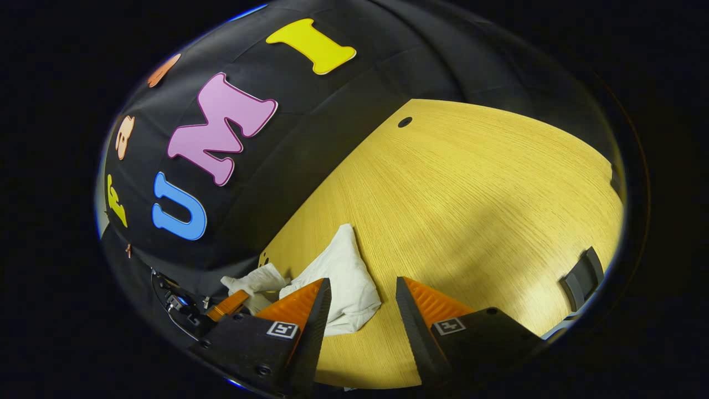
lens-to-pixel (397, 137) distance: 49.1cm
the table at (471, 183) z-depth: 23.9cm
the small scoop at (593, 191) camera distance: no small scoop in this image
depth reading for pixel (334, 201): 54.6cm
